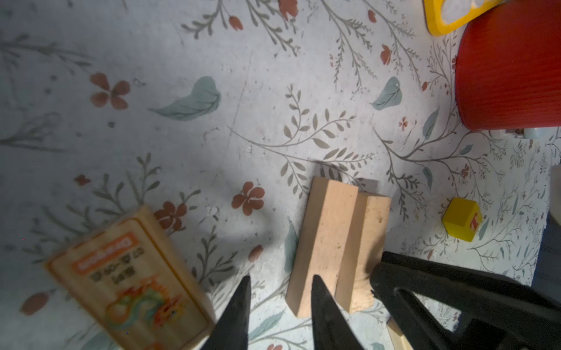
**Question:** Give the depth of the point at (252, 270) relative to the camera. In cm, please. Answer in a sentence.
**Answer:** The depth is 11 centimeters.

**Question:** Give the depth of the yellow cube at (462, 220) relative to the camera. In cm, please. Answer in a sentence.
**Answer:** The depth is 19 centimeters.

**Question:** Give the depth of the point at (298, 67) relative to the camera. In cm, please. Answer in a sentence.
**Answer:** The depth is 11 centimeters.

